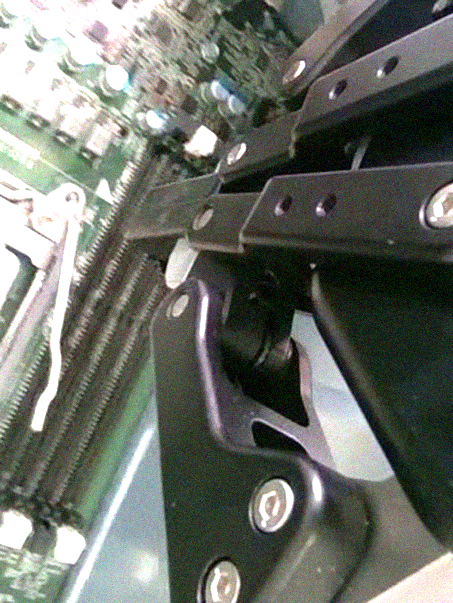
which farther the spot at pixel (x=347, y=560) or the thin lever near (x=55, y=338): The thin lever near (x=55, y=338)
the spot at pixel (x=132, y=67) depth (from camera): 21 cm
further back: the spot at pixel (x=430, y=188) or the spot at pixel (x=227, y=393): The spot at pixel (x=227, y=393)
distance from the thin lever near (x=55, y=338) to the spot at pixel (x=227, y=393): 12 cm
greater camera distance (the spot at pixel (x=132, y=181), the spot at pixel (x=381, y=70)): The spot at pixel (x=132, y=181)
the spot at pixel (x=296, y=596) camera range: 7 cm
